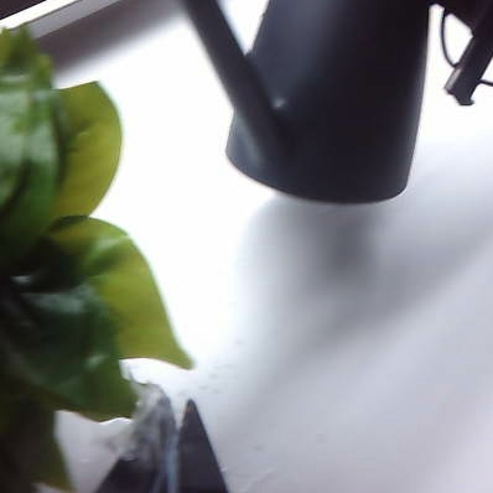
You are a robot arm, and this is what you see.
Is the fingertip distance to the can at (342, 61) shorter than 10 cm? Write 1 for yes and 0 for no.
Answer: 0
